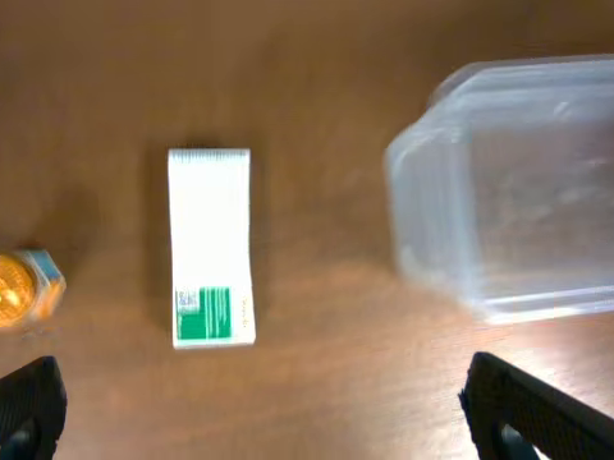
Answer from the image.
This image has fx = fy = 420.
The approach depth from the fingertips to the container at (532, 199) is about 22.5cm.
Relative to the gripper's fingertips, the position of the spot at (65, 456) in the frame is lower.
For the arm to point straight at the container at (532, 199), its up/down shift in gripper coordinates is 4.6cm down.
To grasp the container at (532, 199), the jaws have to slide right.
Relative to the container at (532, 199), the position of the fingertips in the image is lower.
